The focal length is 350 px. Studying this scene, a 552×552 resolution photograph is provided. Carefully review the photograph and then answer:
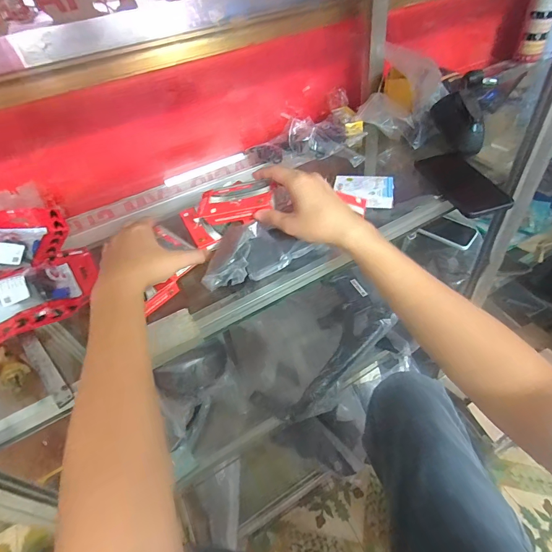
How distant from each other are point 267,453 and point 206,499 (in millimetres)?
192

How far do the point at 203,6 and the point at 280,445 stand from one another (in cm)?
108.8

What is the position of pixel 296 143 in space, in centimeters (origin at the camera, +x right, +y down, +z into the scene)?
(4.2, -26.0, 65.2)

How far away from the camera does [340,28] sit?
2.113 feet

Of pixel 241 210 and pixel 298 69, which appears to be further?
pixel 298 69

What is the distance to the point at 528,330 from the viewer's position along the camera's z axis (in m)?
1.10

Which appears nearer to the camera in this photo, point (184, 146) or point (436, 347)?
point (436, 347)

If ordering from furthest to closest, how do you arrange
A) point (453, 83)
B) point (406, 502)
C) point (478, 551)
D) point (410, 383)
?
point (453, 83), point (410, 383), point (406, 502), point (478, 551)

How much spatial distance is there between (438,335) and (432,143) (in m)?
0.39

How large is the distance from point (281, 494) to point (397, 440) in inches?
21.32

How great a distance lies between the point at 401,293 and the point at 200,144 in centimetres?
65.2

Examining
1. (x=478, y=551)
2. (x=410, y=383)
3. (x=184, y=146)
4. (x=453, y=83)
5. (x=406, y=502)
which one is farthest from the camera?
(x=184, y=146)

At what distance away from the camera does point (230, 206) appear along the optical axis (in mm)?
481

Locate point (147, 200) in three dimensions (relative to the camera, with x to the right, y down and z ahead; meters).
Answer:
(-0.245, -0.149, 0.673)

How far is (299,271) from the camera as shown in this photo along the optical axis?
47.9cm

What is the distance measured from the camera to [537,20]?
723 mm

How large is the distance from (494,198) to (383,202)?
190mm

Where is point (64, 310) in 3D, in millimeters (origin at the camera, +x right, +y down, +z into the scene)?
(-278, 43, 481)

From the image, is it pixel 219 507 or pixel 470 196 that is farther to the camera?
pixel 219 507

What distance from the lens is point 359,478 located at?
0.97m

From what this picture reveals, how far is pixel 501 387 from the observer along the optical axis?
346 mm

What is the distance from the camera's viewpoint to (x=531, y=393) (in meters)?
0.33

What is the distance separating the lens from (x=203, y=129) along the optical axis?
2.666 feet
